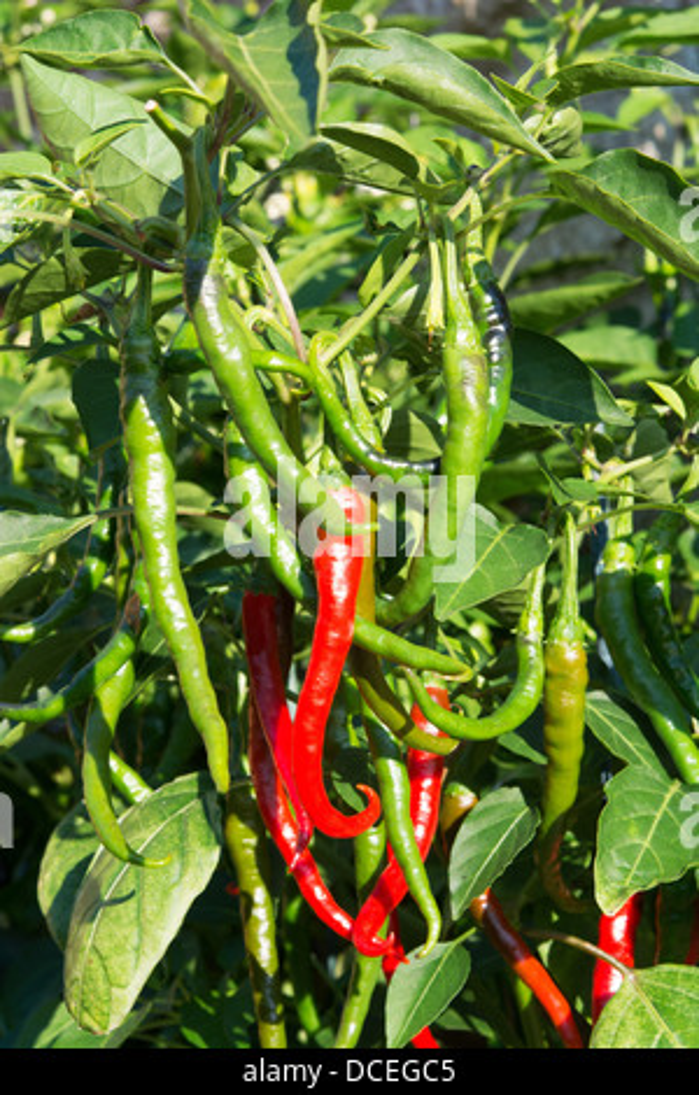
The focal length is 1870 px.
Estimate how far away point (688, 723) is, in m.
0.64
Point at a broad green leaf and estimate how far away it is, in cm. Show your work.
Pixel: (138, 900)
Opposite edges: (78, 1021), (203, 774)
Size in the image = sqrt((203 - 78)^2 + (1021 - 774)^2) = 277 px
Physical size: about 9.0 cm
Depth = focal length * physical size / size in the image = 1870 * 9.0 / 277 = 60.8 cm
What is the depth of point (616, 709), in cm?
64.6
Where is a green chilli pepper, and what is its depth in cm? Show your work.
Pixel: (164, 518)
Opposite edges: (140, 266), (224, 793)
Size in the image = sqrt((224 - 140)^2 + (793 - 266)^2) = 534 px
Physical size: about 15.5 cm
Depth = focal length * physical size / size in the image = 1870 * 15.5 / 534 = 54.3 cm
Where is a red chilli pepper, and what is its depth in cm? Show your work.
Pixel: (329, 669)
Opposite edges: (320, 828), (343, 488)
Size in the image = sqrt((343 - 320)^2 + (828 - 488)^2) = 341 px
Physical size: about 10.0 cm
Depth = focal length * physical size / size in the image = 1870 * 10.0 / 341 = 54.8 cm
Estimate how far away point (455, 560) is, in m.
0.56
